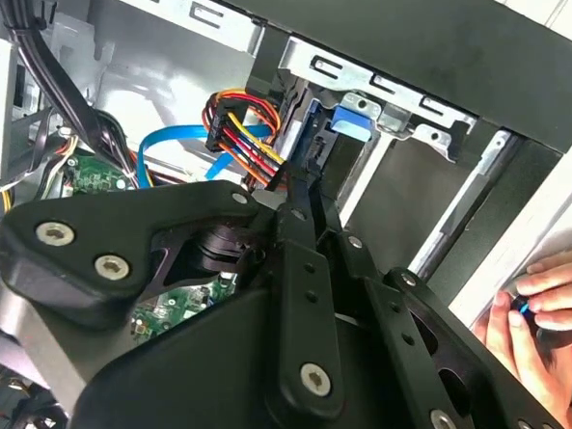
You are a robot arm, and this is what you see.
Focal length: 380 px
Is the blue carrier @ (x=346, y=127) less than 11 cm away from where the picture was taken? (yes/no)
no
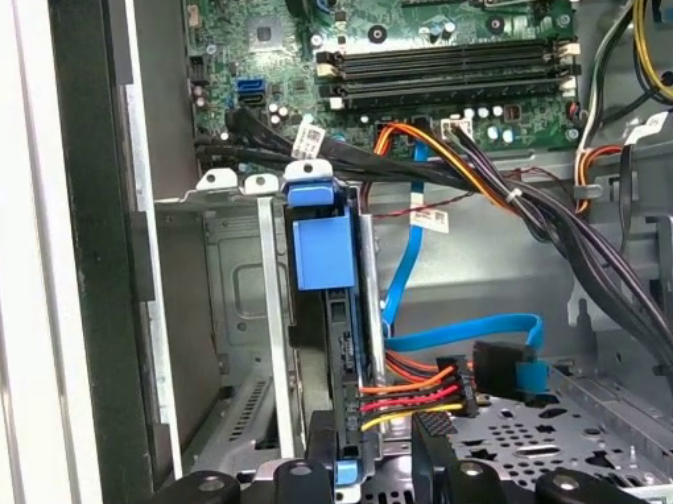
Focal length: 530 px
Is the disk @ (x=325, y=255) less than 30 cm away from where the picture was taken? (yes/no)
yes
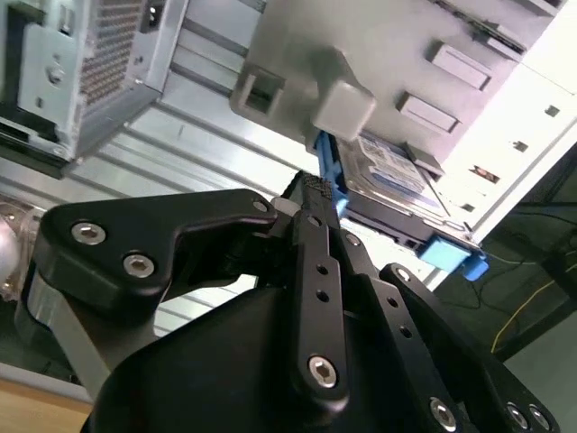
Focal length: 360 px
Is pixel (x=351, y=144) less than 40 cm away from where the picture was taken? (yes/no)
yes
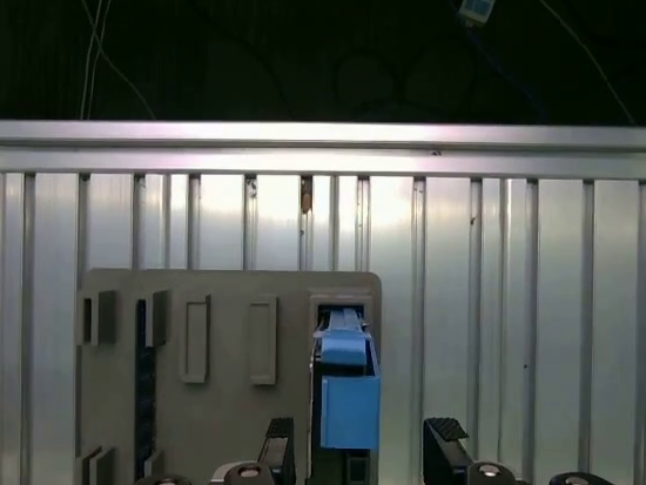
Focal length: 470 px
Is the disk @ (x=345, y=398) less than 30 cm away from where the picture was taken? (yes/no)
yes
